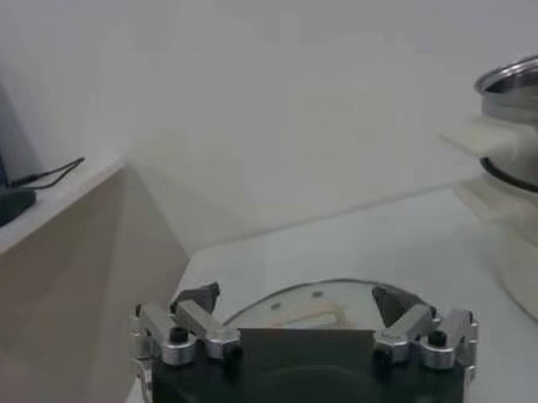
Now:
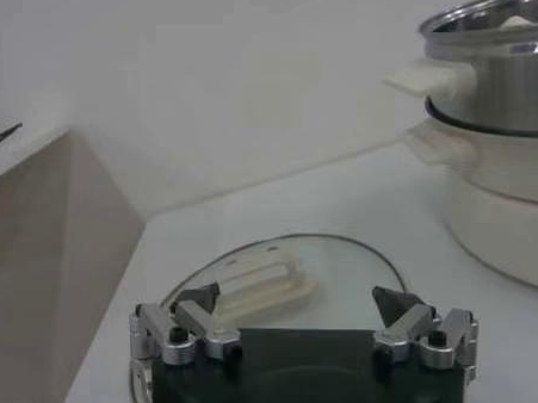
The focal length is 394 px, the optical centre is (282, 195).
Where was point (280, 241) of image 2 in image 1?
[325, 285]
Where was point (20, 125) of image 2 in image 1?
[83, 159]
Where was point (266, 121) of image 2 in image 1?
[313, 162]
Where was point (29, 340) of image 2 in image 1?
[70, 363]
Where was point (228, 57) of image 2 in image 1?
[279, 102]
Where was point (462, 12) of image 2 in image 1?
[519, 67]
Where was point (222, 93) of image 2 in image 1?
[271, 135]
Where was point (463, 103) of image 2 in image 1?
[524, 164]
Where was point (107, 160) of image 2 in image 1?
[159, 194]
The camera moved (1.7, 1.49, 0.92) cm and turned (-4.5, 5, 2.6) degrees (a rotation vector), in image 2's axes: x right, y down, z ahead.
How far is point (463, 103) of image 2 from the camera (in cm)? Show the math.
Same point in image 1: (524, 164)
Lens distortion: small
With the camera's turn undone = (524, 164) rotated by (4.5, -5, -2.6) degrees = (479, 125)
Shift in y = 125 - 103 = 22 px
Pixels from centre = 125 - 195 = -70 px
Depth = (focal length * move down - pixels from centre * move ahead) / shift = (394 * 1.49 - (-70) * 0.92) / 22 = (587.06 - (-64.4)) / 22 = 651.46 / 22 = 29.6 cm
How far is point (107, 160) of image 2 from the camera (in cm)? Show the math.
Same point in image 1: (159, 194)
Lens distortion: small
With the camera's turn undone = (159, 194) rotated by (4.5, -5, -2.6) degrees = (119, 169)
Shift in x = 119 - 107 = 12 px
Pixels from centre = 119 - 282 = -163 px
Depth = (focal length * move right - pixels from centre * move ahead) / shift = (394 * 1.7 - (-163) * 0.92) / 12 = (669.8 - (-149.96)) / 12 = 819.76 / 12 = 68.3 cm
